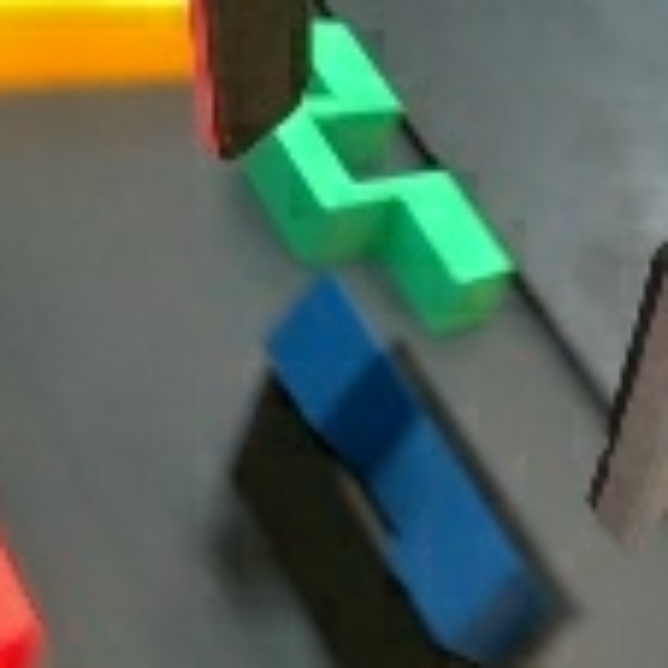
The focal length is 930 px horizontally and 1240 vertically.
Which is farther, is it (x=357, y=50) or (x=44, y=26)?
(x=357, y=50)

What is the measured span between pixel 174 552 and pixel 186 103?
8.82 inches

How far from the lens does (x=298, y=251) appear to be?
1.545 feet

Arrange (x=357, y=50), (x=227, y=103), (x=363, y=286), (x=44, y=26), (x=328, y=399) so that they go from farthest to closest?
(x=357, y=50), (x=363, y=286), (x=44, y=26), (x=328, y=399), (x=227, y=103)

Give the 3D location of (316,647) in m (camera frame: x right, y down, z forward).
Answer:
(-0.007, 0.089, 0.346)

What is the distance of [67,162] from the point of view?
440mm

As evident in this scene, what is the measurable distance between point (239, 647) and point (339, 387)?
0.281ft

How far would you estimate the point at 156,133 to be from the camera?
18.94 inches

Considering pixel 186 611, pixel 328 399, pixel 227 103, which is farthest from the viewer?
pixel 186 611

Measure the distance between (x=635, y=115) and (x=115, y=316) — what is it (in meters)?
0.32

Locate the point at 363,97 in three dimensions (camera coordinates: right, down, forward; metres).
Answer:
(0.017, -0.098, 0.528)

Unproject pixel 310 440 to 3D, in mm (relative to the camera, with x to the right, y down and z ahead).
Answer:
(-8, 29, 337)

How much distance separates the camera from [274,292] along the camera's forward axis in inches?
17.80

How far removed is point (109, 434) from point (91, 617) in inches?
2.55

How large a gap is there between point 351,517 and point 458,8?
34.8 centimetres

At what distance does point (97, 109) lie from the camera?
47.2 centimetres

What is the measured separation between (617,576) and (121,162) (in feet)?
0.93

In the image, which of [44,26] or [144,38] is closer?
[44,26]

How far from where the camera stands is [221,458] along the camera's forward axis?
1.243 ft

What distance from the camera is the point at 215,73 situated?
15.5cm

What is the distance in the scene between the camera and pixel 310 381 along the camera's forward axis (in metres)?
0.31

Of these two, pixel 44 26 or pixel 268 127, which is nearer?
pixel 268 127

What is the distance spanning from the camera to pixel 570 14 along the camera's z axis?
1.899ft
